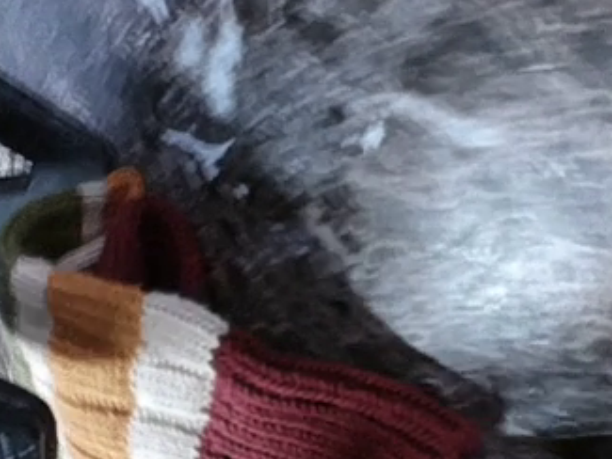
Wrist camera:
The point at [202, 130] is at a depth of 10.9 centimetres.
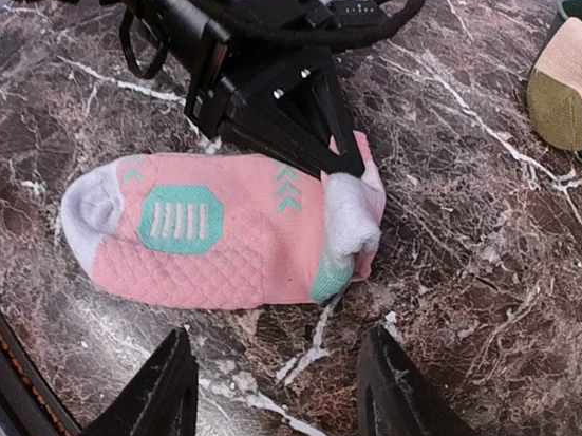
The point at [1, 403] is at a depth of 17.3 centimetres.
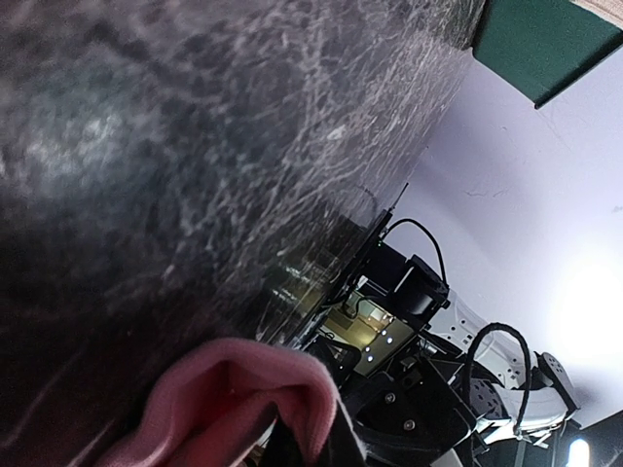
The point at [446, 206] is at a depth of 63.6 centimetres.
